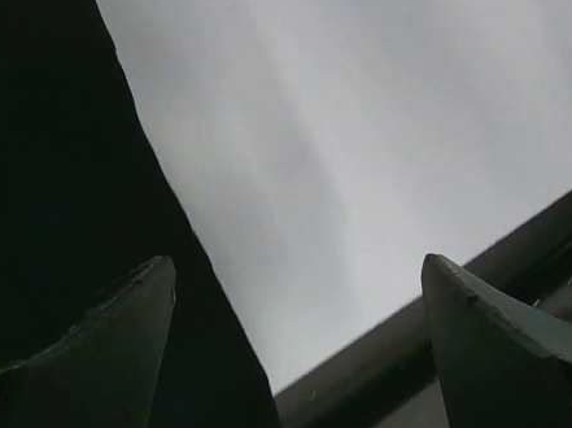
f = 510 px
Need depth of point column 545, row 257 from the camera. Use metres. 0.269 metres
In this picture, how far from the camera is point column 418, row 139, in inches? 9.0 inches
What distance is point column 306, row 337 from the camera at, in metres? 0.226 metres
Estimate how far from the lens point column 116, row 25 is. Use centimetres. 18.6 centimetres
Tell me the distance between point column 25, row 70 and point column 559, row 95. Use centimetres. 24.0 centimetres
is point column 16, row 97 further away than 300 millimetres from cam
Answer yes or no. No
